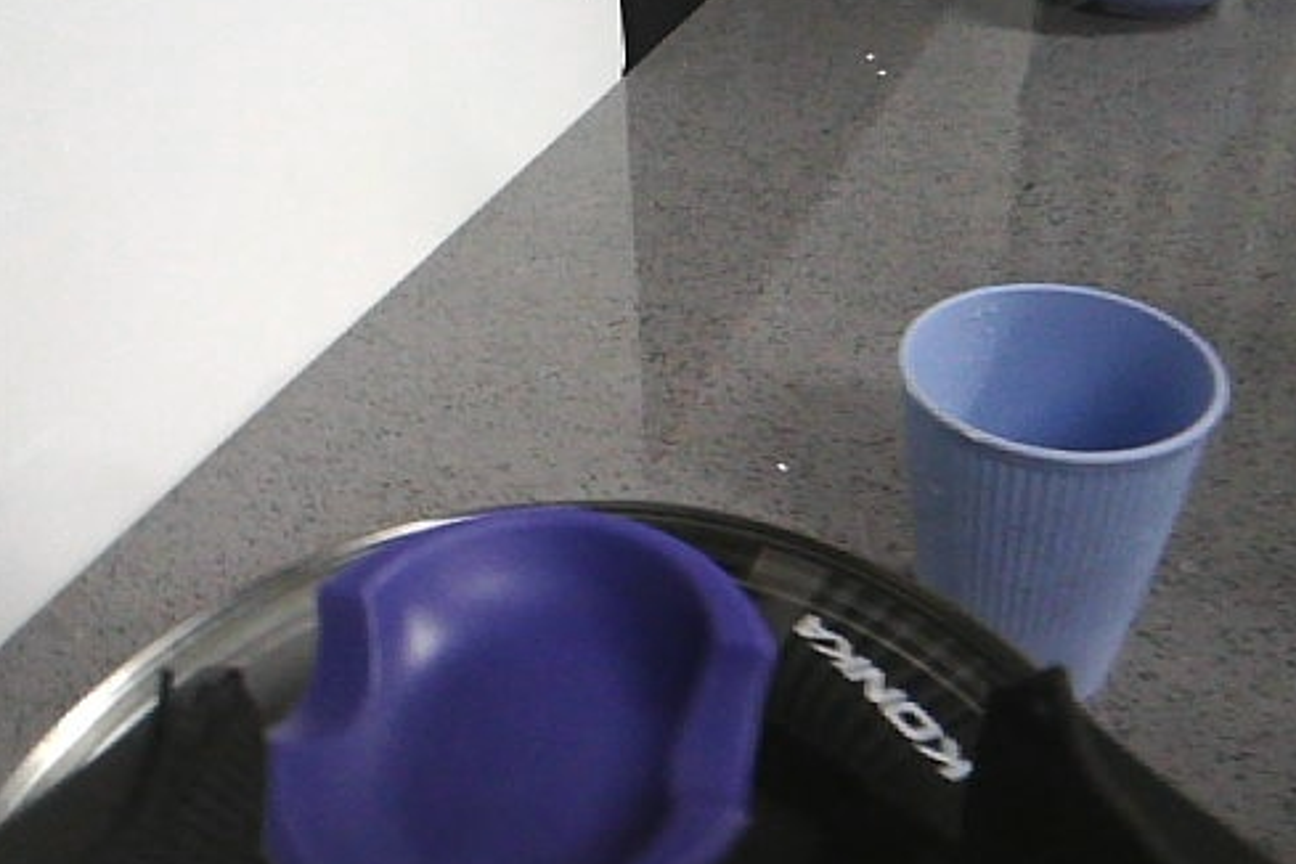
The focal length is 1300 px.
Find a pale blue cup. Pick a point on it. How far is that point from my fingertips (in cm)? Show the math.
Where the fingertips would meet: pixel (616, 766), depth ≈ 11.6 cm
Pale blue cup: pixel (1064, 406), depth ≈ 39.2 cm
Ahead = object depth - fingertip depth = 39.2 - 11.6 = 27.6 cm
Right of the fingertips ≈ 13.3 cm
Down from the fingertips ≈ -2.9 cm
Distance = √(ahead² + right² + down²) = √(27.6² + 13.3² + (-2.9)²) = 30.8 cm
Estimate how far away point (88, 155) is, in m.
0.42
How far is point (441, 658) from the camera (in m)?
0.16
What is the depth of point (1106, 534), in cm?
34.5
